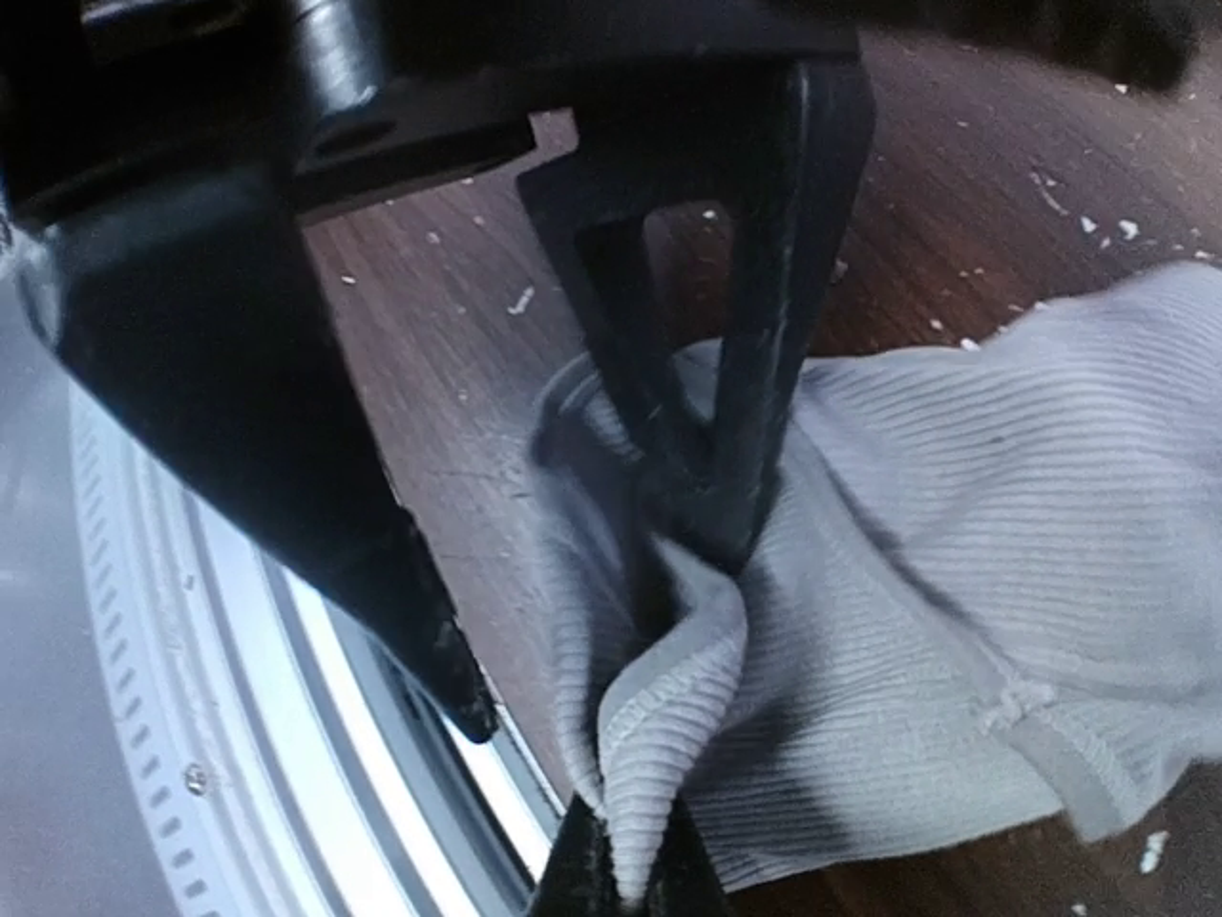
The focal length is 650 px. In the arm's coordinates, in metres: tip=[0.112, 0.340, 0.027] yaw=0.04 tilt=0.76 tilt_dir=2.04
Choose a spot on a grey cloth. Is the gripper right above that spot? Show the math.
Grey cloth: pixel (965, 640)
Where the gripper would land: (669, 775)
Gap right in the picture ≈ 0.053 m
Gap up in the picture ≈ 0.022 m
Picture right, in the arm's axes = (cos(yaw), sin(yaw)) = (cos(0.04), sin(0.04)) = (0.999, 0.040)
Picture up, in the arm's axes = (-sin(yaw), cos(yaw)) = (-0.040, 0.999)
Move = gap right · picture right + gap up · picture up = 0.053 · (0.999, 0.040) + 0.022 · (-0.040, 0.999) = (0.052, 0.024) m
New position = tip + move = (0.112, 0.340) + (0.052, 0.024) = (0.164, 0.364) m
Distance to move = √(0.052² + 0.024²) = 0.057 m
Lined up (within 0.02 m)? 0.057 ≥ 0.02, so no
